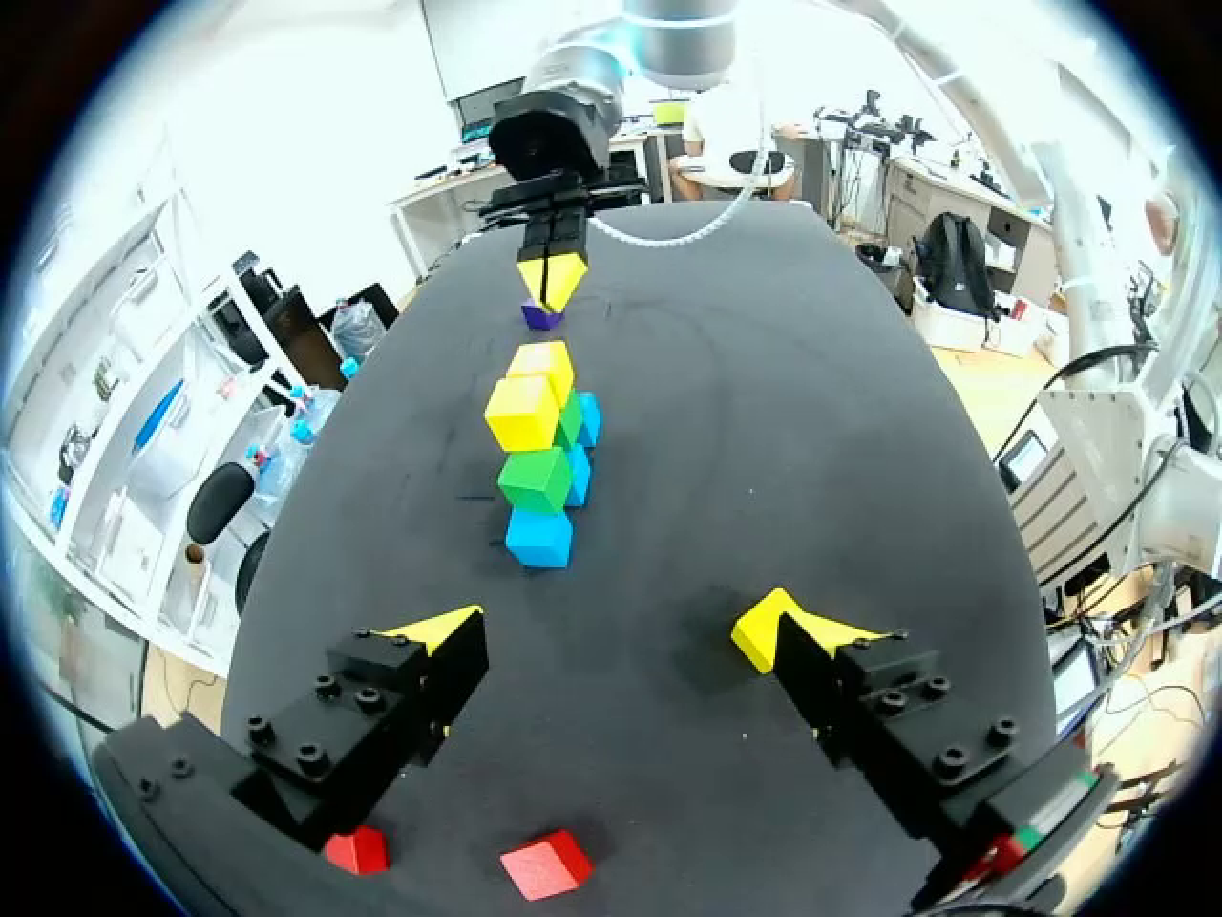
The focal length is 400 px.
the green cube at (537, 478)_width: 4 cm
